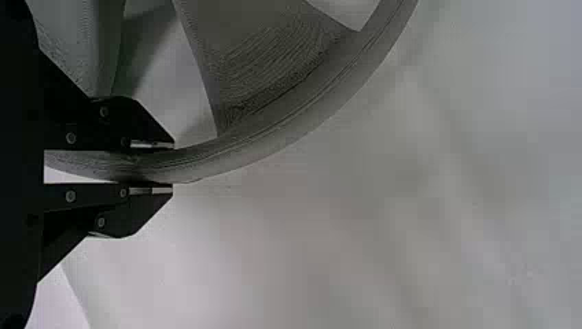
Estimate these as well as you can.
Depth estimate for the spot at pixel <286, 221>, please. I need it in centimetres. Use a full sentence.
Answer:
From the viewpoint of this photo, the spot at pixel <286, 221> is 18.2 cm away.
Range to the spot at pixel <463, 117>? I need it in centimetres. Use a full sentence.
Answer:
The photo places the spot at pixel <463, 117> at a depth of 17.2 cm.
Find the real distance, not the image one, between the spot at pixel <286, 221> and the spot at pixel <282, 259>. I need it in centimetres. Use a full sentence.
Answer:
Taking depth into account, the spot at pixel <286, 221> and the spot at pixel <282, 259> are 2.4 cm apart.
